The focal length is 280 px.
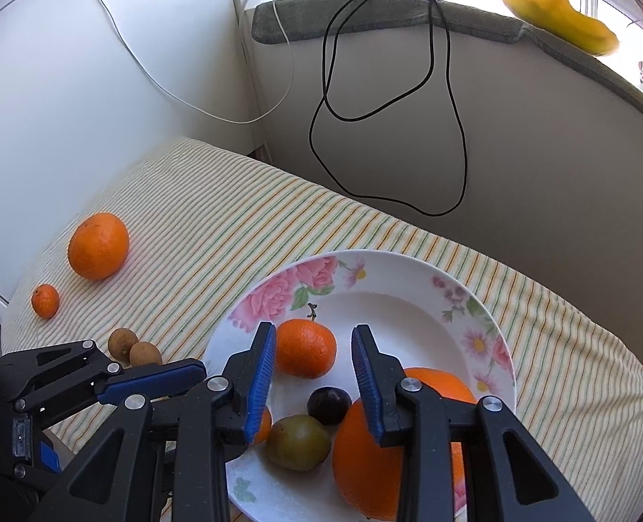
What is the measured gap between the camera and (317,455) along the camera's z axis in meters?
0.109

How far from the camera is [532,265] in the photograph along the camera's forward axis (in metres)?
0.352

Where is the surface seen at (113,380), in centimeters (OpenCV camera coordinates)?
(-9.7, 5.6, 9.5)

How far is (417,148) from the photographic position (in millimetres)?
362

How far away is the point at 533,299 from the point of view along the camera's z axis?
0.173m

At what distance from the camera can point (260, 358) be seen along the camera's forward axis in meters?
0.087

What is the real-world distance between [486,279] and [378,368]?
15.4cm

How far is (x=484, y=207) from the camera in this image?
14.00 inches

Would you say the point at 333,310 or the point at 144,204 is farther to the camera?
the point at 144,204

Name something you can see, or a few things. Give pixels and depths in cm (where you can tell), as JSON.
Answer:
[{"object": "padded sill", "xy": [399, 17]}, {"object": "floral white plate", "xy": [399, 284], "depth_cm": 16.8}, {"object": "green plum", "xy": [298, 441], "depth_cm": 10.9}, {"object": "big orange", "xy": [359, 463], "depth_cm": 8.6}, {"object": "dark plum", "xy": [330, 404], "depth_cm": 12.9}, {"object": "small tangerine", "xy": [45, 301]}]

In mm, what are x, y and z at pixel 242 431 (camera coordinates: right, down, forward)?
(-20, 44, 60)

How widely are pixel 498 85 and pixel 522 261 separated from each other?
27.2 centimetres

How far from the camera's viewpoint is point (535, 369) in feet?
0.465

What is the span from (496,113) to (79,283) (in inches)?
20.57

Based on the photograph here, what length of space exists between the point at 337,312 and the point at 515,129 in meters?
0.306

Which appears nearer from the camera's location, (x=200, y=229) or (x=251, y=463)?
(x=251, y=463)

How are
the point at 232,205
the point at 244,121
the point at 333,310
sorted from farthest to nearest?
the point at 244,121 → the point at 232,205 → the point at 333,310

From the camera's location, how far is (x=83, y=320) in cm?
19.1
